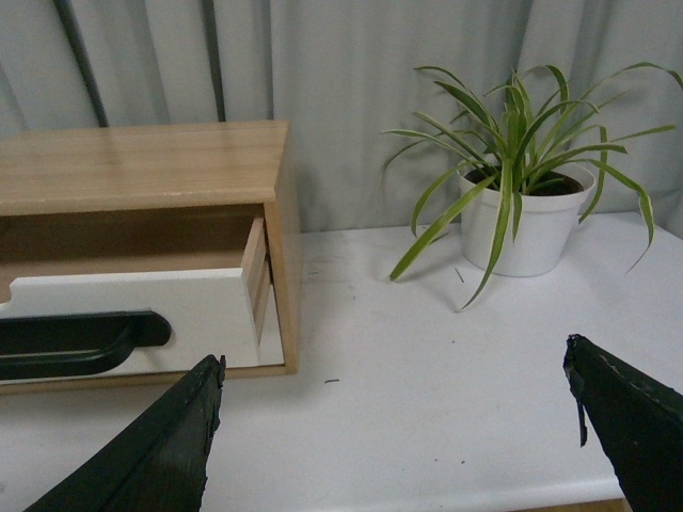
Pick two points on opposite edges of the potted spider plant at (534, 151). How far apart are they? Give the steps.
Real size ≈ 29.1 cm
Edges: (533, 68), (537, 274)
Size in pixels = √((537 − 533)² + (274 − 68)²) = 206 px
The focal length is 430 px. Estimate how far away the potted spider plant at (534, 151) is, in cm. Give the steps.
Distance from the camera = focal length × real size ÷ size in pixels = 430 × 29.1 ÷ 206 = 60.7 cm
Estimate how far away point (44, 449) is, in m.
0.384
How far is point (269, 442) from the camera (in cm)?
38.5
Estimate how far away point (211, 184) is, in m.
0.355
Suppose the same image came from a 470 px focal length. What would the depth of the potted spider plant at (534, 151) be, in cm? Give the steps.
Distance from the camera = focal length × real size ÷ size in pixels = 470 × 29.1 ÷ 206 = 66.4 cm
